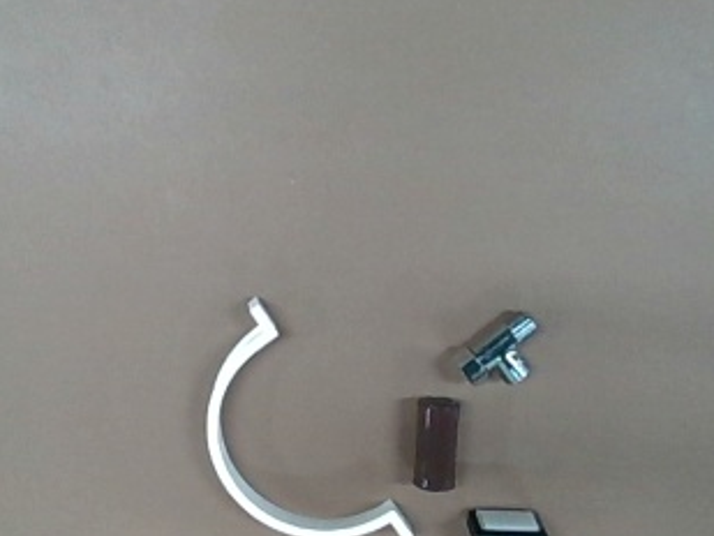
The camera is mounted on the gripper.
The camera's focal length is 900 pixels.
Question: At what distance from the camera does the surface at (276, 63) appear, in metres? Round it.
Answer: 0.60

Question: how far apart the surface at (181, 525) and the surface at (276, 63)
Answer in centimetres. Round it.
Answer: 33

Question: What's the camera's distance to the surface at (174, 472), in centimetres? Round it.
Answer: 62

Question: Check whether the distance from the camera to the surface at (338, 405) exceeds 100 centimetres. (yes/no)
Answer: no

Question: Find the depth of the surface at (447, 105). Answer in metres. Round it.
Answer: 0.61

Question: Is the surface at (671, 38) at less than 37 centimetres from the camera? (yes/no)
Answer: no

